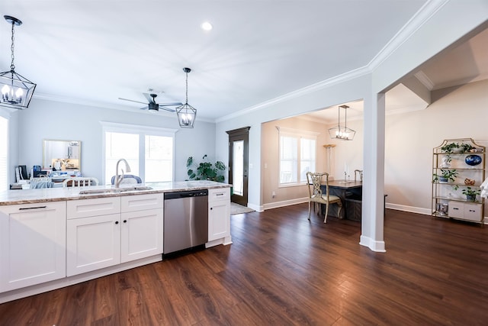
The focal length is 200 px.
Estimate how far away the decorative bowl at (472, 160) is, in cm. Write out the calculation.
Edge pixels: (464, 160), (482, 160)
True size: about 37.1 cm
Size in pixels = 482 - 464 = 18 px
Distance = focal length * true size / size in pixels = 200 * 37.1 / 18 = 412.2 cm
